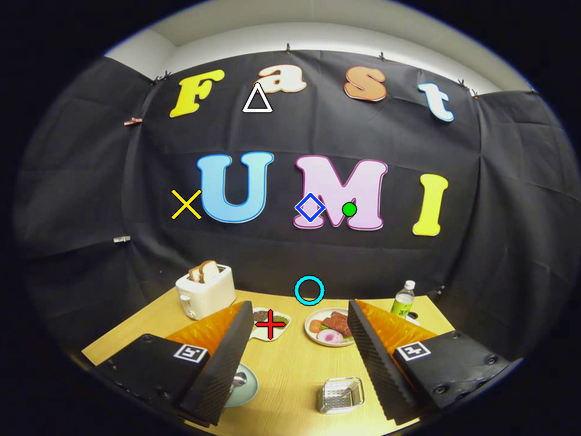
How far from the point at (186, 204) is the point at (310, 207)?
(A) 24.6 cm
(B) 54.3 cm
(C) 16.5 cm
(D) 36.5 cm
B
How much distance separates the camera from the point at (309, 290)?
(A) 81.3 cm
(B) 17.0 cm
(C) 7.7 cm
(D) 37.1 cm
A
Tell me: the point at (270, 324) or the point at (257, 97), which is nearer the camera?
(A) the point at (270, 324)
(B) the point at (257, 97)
A
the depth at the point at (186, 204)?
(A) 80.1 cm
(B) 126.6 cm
A
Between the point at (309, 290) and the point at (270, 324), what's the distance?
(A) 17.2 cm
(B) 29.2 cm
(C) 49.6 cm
B
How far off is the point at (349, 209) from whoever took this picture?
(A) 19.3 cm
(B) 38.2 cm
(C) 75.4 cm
C
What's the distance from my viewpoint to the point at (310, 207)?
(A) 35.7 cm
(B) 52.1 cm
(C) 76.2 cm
C
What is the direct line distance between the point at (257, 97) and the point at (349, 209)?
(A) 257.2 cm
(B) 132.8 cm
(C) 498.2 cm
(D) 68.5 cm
D
